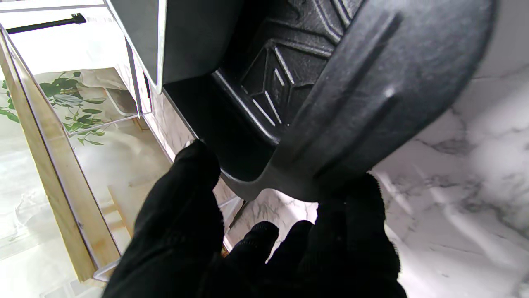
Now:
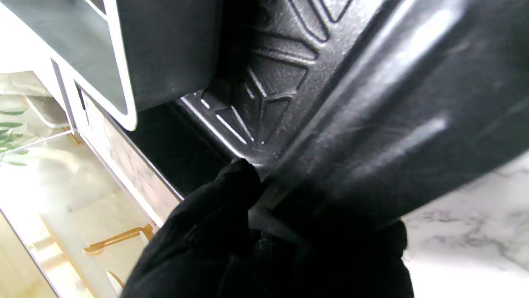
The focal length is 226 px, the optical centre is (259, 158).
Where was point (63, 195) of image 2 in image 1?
[126, 172]
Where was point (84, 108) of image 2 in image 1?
[149, 97]
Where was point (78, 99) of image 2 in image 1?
[145, 88]
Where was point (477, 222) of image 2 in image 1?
[475, 186]
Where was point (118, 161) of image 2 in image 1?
[171, 144]
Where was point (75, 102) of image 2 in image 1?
[143, 91]
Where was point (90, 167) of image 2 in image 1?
[149, 150]
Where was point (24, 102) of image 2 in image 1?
[104, 94]
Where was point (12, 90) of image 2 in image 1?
[96, 84]
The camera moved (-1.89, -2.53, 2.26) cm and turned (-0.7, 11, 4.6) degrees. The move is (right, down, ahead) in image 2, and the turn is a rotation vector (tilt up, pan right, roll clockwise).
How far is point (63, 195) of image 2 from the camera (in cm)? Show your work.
Same point in image 1: (126, 172)
Lens distortion: small
Corrected for the turn = (126, 172) rotated by (0.7, -11, -4.6) degrees = (61, 185)
Parallax in y = 185 - 195 = -10 px
Pixels from centre = 185 - 158 = 27 px
Depth = (focal length * move down - pixels from centre * move ahead) / parallax = (226 * (-2.53) - 27 * 2.26) / (-10) = (-571.78 - 61.02) / (-10) = -632.8 / (-10) = 63.3 cm
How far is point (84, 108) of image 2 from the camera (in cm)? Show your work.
Same point in image 1: (149, 97)
Lens distortion: small
Corrected for the turn = (149, 97) rotated by (0.7, -11, -4.6) degrees = (83, 98)
Parallax in y = 98 - 108 = -10 px
Pixels from centre = 98 - 158 = -60 px
Depth = (focal length * move down - pixels from centre * move ahead) / parallax = (226 * (-2.53) - (-60) * 2.26) / (-10) = (-571.78 - (-135.6)) / (-10) = -436.18 / (-10) = 43.6 cm
